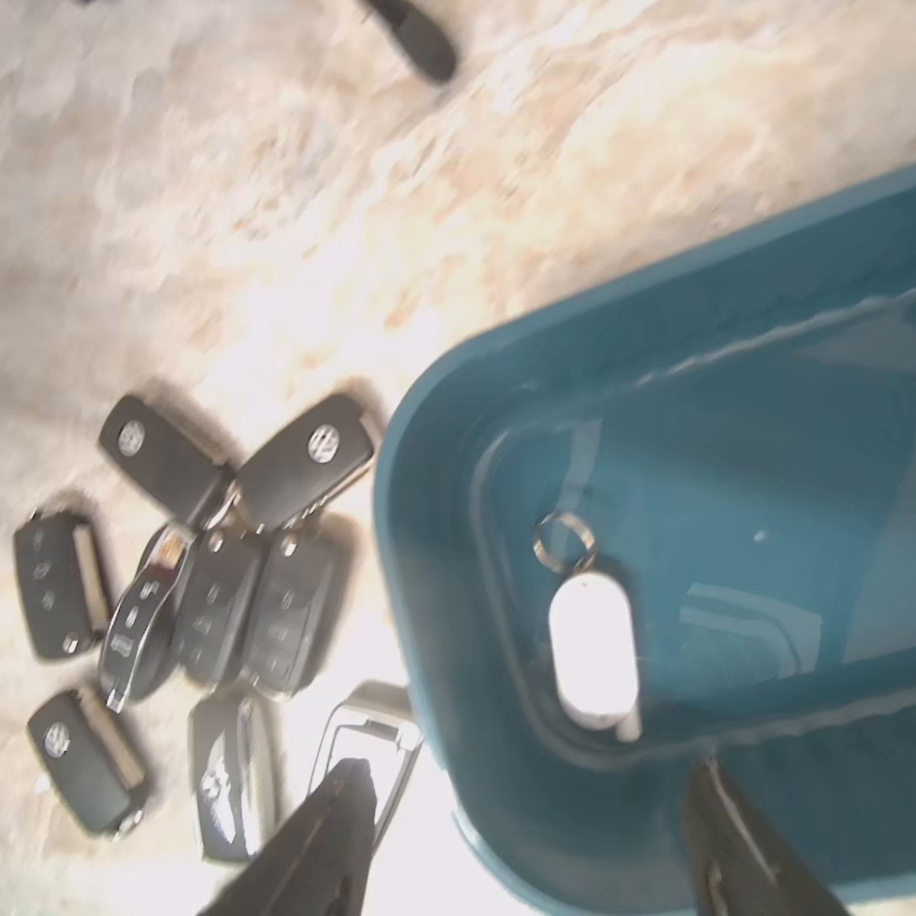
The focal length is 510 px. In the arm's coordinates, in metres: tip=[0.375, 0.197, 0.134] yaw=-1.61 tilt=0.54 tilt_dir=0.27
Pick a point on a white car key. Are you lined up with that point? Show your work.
White car key: at (591, 634)
Going straight down, the gripper lands at: (578, 634)
Gap right in the picture ≈ 0.004 m
Gap up in the picture ≈ 0.000 m
Picture right, in the arm's axes = (cos(yaw), sin(yaw)) = (cos(-1.61), sin(-1.61)) = (-0.039, -0.999)
Picture up, in the arm's axes = (-sin(yaw), cos(yaw)) = (0.999, -0.039)
Move = gap right × picture right + gap up × picture up = 0.004 × (-0.039, -0.999) + 0.000 × (0.999, -0.039) = (0.000, -0.004) m
New position = tip + move = (0.375, 0.197) + (0.000, -0.004) = (0.375, 0.193) m
Length of the move = √(0.000² + (-0.004)²) = 0.004 m
Lined up (within 0.02 m)? 0.004 < 0.02, so yes
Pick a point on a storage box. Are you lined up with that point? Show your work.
Storage box: at (804, 293)
Going straight down, the gripper lands at: (578, 634)
Gap right in the picture ≈ 0.081 m
Gap up in the picture ≈ 0.116 m
Picture right, in the arm's axes = (cos(yaw), sin(yaw)) = (cos(-1.61), sin(-1.61)) = (-0.039, -0.999)
Picture up, in the arm's axes = (-sin(yaw), cos(yaw)) = (0.999, -0.039)
Move = gap right × picture right + gap up × picture up = 0.081 × (-0.039, -0.999) + 0.116 × (0.999, -0.039) = (0.113, -0.085) m
New position = tip + move = (0.375, 0.197) + (0.113, -0.085) = (0.488, 0.112) m
Length of the move = √(0.113² + (-0.085)²) = 0.141 m
Lined up (within 0.02 m)? 0.141 ≥ 0.02, so no
